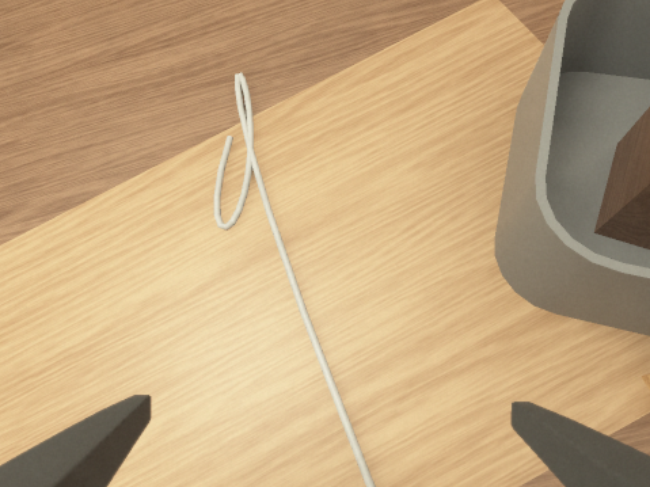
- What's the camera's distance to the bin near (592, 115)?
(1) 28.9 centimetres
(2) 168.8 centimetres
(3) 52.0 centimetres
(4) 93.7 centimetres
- (1) 28.9 centimetres
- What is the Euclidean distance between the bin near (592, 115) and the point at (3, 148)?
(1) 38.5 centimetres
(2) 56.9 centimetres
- (1) 38.5 centimetres
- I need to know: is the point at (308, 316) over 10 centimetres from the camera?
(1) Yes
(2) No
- (1) Yes
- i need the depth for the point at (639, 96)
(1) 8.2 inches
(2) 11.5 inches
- (2) 11.5 inches
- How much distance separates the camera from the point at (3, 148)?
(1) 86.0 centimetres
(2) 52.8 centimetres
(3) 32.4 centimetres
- (3) 32.4 centimetres
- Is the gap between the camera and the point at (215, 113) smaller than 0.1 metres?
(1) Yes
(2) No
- (2) No
